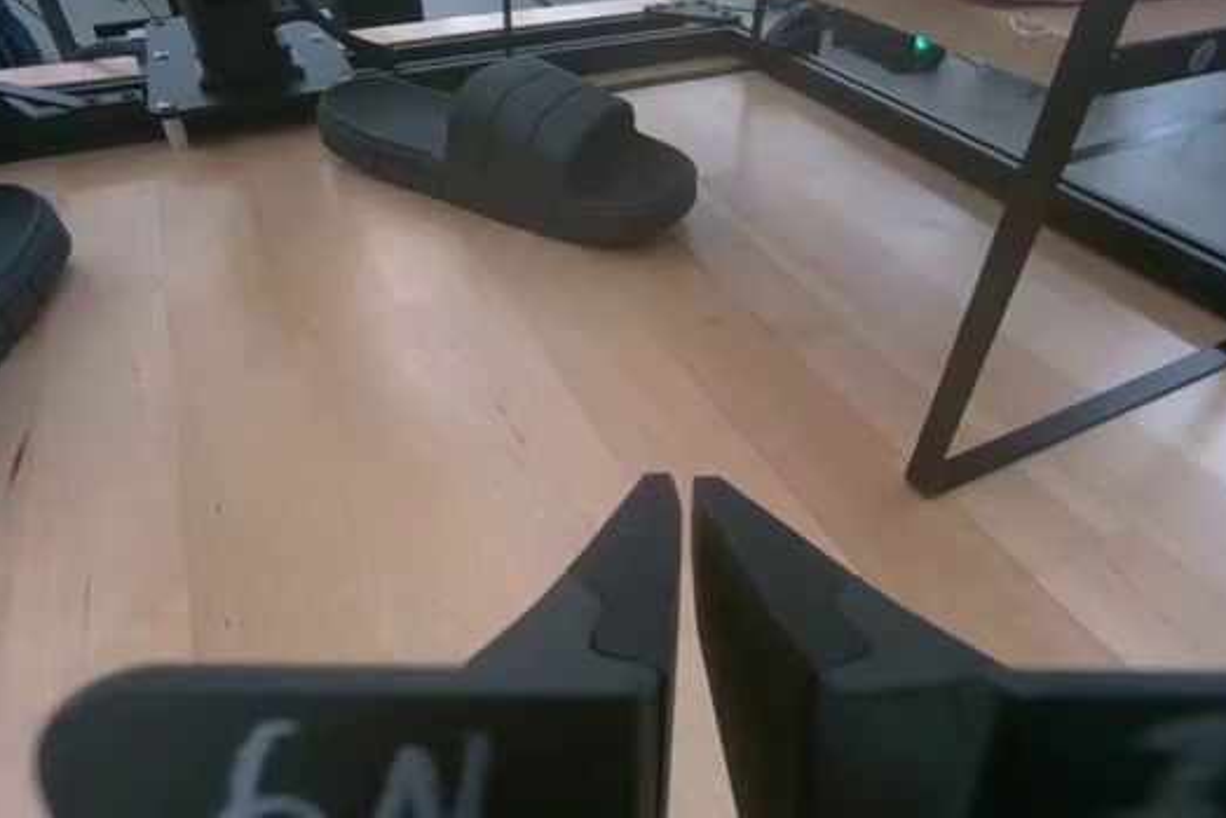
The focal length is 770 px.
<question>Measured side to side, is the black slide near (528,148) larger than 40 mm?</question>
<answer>Yes</answer>
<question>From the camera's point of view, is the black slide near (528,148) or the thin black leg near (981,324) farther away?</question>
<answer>The black slide</answer>
